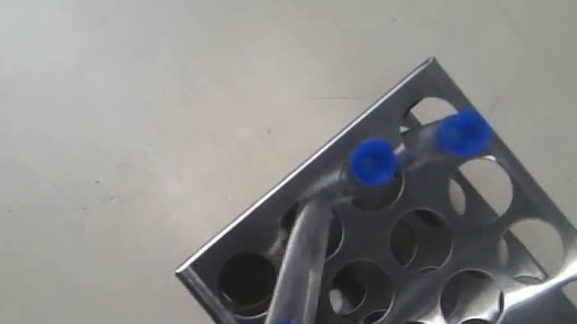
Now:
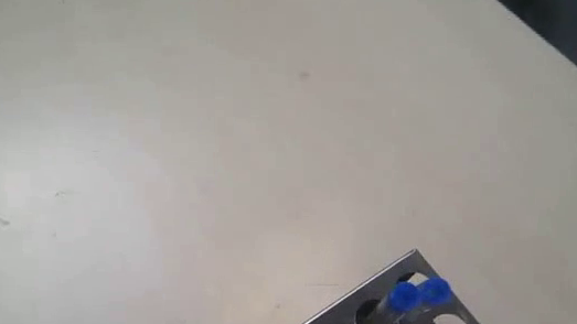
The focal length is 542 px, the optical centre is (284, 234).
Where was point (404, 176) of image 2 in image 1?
out of view
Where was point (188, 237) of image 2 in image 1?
[137, 37]
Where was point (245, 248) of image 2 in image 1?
[219, 50]
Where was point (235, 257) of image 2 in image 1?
[206, 64]
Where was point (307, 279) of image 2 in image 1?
[305, 91]
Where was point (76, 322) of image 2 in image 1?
[1, 162]
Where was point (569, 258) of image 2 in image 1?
out of view
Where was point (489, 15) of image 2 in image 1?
out of view
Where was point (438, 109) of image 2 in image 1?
out of view
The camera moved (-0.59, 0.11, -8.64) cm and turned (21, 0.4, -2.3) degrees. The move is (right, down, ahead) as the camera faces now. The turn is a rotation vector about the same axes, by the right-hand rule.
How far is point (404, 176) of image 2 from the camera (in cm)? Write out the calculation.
In image 1: out of view, so can't triangulate
Estimated depth ~ 40.4 cm
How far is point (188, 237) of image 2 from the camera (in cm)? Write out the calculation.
In image 1: (137, 37)
Lens distortion: small
With the camera's turn undone = (137, 37) rotated by (-21, -0.4, 2.3) degrees = (146, 238)
Disparity in x = 146 - 188 = -42 px
Pixels from centre = 146 - 284 = -138 px
Depth = (focal length * move right - pixels from centre * move ahead) / disparity = (542 * (-0.59) - (-138) * (-8.64)) / (-42) = (-319.78 - 1192.32) / (-42) = -1512.1 / (-42) = 36.0 cm
